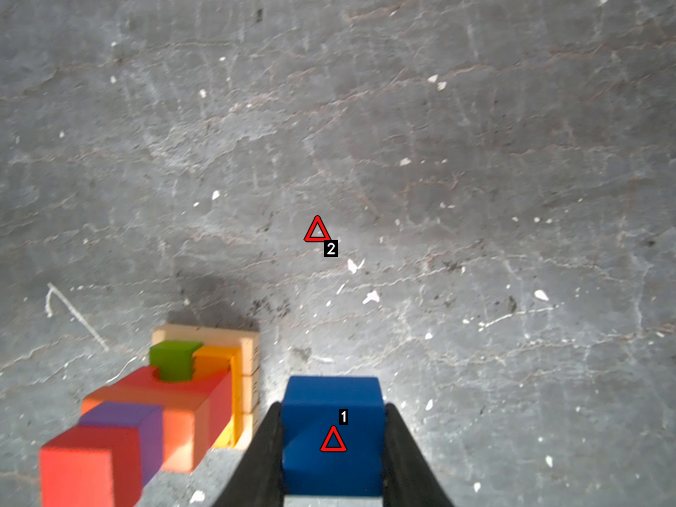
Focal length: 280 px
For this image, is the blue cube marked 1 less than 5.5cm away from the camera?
No.
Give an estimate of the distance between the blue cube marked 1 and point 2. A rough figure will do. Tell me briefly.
Roughly 14cm in a straight line.
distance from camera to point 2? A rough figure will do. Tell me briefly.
The depth is 20cm.
